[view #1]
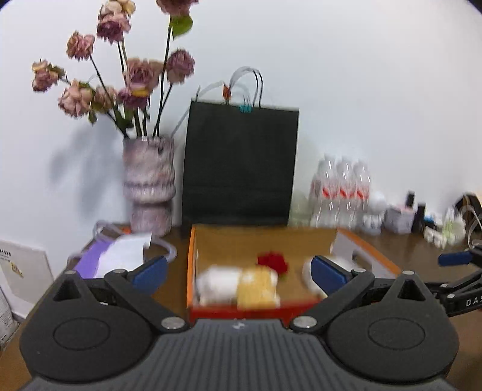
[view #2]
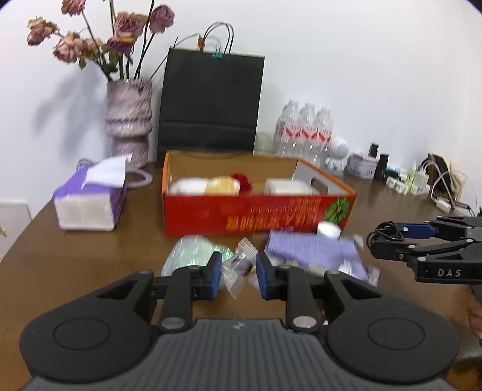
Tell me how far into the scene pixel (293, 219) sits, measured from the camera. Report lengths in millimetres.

about 351 mm

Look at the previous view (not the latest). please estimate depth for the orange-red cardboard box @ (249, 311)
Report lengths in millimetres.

about 226 mm

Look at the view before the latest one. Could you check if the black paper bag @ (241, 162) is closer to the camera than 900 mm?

yes

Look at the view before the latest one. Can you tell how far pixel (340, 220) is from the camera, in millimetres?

about 657 mm

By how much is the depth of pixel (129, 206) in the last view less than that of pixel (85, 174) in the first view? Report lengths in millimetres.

178 mm

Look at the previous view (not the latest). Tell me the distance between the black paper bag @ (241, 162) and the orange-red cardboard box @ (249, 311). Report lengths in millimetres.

about 345 mm

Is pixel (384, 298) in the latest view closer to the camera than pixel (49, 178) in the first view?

yes

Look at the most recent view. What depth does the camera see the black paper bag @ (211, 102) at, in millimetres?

about 527 mm

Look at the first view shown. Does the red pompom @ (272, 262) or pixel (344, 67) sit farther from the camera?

pixel (344, 67)

